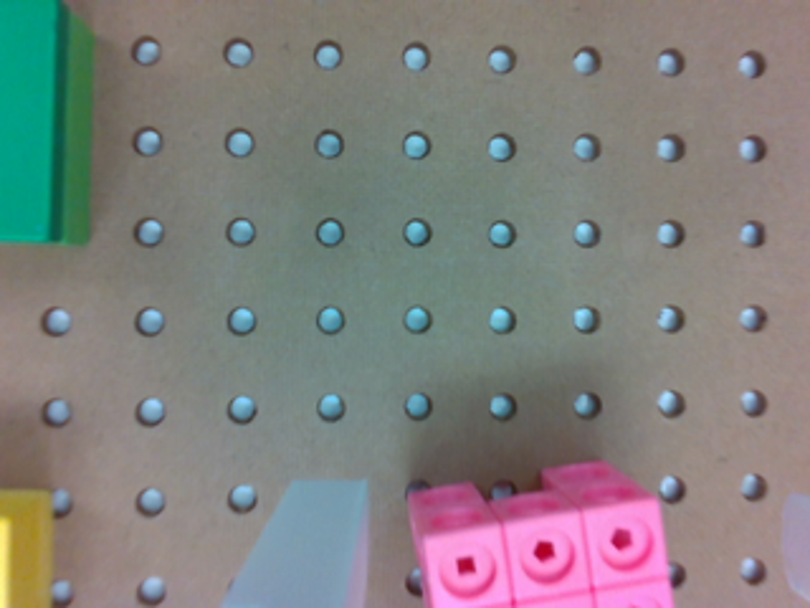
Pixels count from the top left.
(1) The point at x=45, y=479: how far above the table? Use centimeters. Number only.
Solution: 0.0
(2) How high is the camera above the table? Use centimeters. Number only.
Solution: 22.6
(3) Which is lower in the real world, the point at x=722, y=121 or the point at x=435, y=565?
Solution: point at x=722, y=121
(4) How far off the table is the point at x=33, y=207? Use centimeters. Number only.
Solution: 3.0
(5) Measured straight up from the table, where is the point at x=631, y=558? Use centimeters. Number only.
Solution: 3.9
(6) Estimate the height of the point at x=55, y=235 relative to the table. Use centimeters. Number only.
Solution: 2.6
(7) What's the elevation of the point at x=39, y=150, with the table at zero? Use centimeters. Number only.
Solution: 3.0
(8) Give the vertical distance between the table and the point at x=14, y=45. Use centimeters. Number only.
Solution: 3.0
